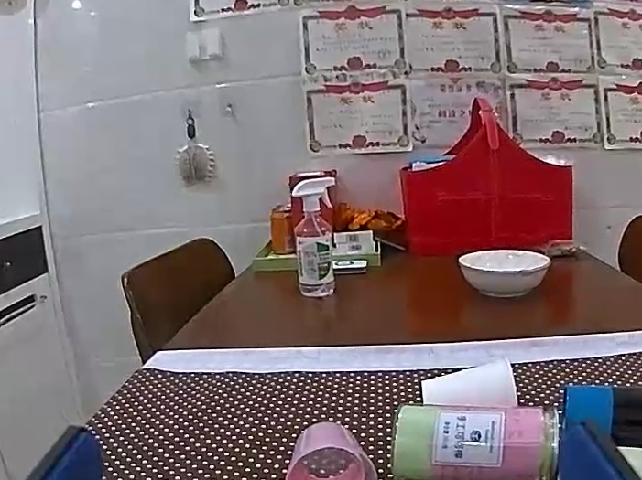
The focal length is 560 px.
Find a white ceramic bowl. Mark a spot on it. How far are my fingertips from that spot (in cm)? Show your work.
Where the fingertips would meet: at (326, 417), depth ≈ 13.1 cm
White ceramic bowl: at (498, 272), depth ≈ 92.3 cm
Ahead = object depth − fingertip depth = 92.3 − 13.1 = 79.2 cm
Right of the fingertips ≈ 28.9 cm
Down from the fingertips ≈ -3.3 cm
Straight-line distance = √(ahead² + right² + down²) = √(79.2² + 28.9² + (-3.3)²) = 84.4 cm
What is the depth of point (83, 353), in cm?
170.5
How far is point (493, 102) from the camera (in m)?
1.422
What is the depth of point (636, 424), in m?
0.414
